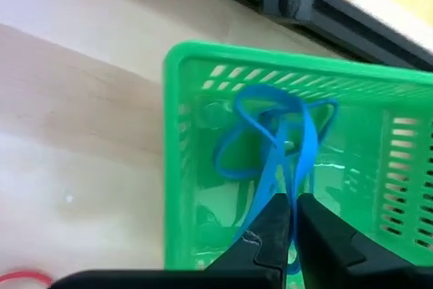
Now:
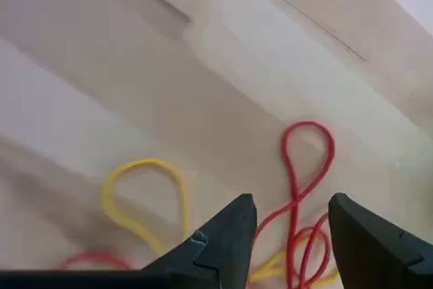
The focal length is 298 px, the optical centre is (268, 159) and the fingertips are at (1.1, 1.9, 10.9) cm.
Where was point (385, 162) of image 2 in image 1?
[50, 203]
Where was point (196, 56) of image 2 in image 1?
out of view
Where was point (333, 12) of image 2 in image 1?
out of view
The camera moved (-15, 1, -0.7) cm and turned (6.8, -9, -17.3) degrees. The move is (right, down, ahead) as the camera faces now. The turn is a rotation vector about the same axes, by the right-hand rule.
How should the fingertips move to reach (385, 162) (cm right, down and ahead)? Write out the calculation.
Same point in image 1: (50, 203)
Lens distortion: small
Corrected for the turn = (50, 203) rotated by (-6.8, 9, 17.3) degrees = (105, 178)
Disparity in x = 105 − 385 = -280 px
Pixels from centre = 105 − 268 = -163 px
Depth = (focal length × move right − pixels from centre × move ahead) ÷ disparity = (298 × (-15) − (-163) × (-0.7)) ÷ (-280) = (-4470 − 114.1) ÷ (-280) = -4584.1 ÷ (-280) = 16.4 cm
Right of the camera = (x − centre x) × depth ÷ focal length = (385 − 268) × 16.4 ÷ 298 = 6.4 cm
Down from the camera = (y − centre y) × depth ÷ focal length = (162 − 159) × 16.4 ÷ 298 = 0.2 cm
Offset = (right, down, depth) − fingertips = (6.4, 0.2, 16.4) − (1.1, 1.9, 10.9) = (5.3, -1.7, 5.5) cm
Would the fingertips close on that exact spot? no
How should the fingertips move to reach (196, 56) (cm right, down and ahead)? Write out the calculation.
Same point in image 1: out of view, so can't triangulate
Depth ≈ 14.2 cm
Right of the camera = (x − centre x) × depth ÷ focal length = (196 − 268) × 14.2 ÷ 298 = -3.4 cm
Down from the camera = (y − centre y) × depth ÷ focal length = (56 − 159) × 14.2 ÷ 298 = -4.9 cm
Offset = (right, down, depth) − fingertips = (-3.4, -4.9, 14.2) − (1.1, 1.9, 10.9) = (-4.5, -6.8, 3.3) cm
Would the fingertips close on that exact spot? no
